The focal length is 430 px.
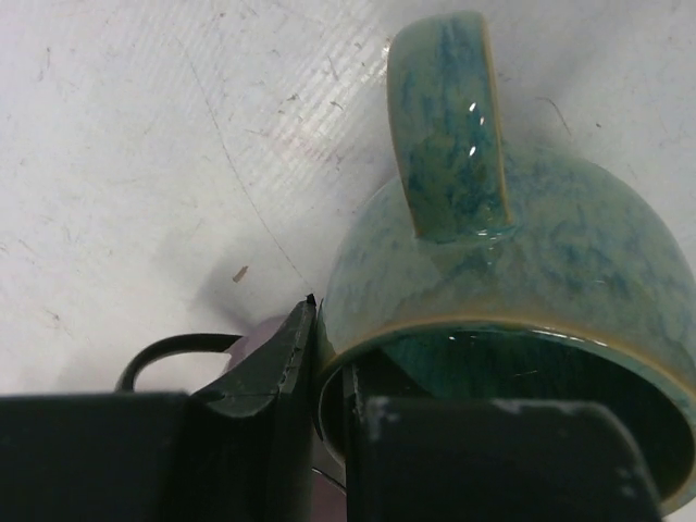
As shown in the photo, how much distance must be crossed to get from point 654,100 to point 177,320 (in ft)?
0.784

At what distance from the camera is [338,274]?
0.359ft

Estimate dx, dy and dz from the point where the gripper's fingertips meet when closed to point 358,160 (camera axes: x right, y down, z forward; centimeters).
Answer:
(1.0, -6.1, 3.1)

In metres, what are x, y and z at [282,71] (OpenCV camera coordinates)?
(-0.025, -0.077, 0.168)

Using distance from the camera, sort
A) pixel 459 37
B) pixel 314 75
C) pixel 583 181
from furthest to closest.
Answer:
pixel 314 75 > pixel 583 181 > pixel 459 37

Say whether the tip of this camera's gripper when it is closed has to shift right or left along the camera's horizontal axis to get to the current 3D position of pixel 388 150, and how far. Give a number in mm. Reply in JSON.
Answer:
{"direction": "right", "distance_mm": 23}

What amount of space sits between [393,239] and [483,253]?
2.1 cm

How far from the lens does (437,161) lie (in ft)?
0.262

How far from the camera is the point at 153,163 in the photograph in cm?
19.4

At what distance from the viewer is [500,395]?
0.142 meters

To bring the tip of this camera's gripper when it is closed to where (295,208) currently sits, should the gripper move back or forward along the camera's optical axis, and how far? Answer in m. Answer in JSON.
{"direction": "forward", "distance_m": 0.045}

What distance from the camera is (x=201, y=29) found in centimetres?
16.5

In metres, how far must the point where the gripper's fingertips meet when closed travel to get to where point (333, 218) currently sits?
0.059

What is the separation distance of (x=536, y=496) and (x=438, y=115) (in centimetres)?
6.5

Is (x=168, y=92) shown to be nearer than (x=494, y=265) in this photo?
No

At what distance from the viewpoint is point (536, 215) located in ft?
0.295

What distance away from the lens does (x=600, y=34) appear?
5.78 inches

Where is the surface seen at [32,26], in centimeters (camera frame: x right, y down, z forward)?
(-12.8, -9.8, 17.3)

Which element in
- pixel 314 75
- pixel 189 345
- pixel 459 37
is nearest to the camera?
pixel 459 37

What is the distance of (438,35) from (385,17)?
0.291 feet

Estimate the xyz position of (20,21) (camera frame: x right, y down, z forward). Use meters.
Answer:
(-0.133, -0.100, 0.173)

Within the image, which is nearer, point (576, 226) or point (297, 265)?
point (576, 226)

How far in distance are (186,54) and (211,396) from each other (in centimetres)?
15.0

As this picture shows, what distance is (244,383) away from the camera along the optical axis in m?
0.082

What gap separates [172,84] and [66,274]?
0.127 metres

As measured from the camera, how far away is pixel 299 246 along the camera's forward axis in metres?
0.203

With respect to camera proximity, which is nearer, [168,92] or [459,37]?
[459,37]
